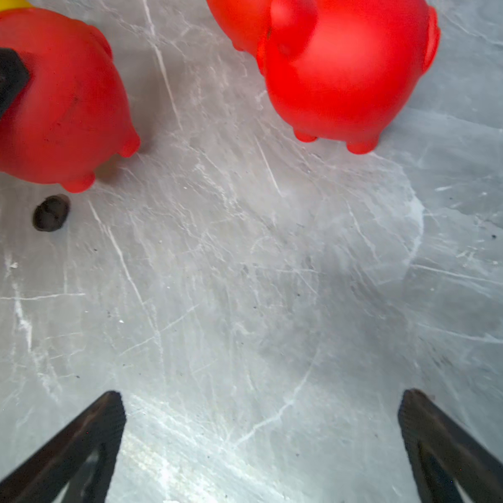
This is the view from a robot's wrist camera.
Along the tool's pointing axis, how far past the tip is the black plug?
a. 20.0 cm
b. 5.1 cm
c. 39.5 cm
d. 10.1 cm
a. 20.0 cm
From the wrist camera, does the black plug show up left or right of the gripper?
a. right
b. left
b. left
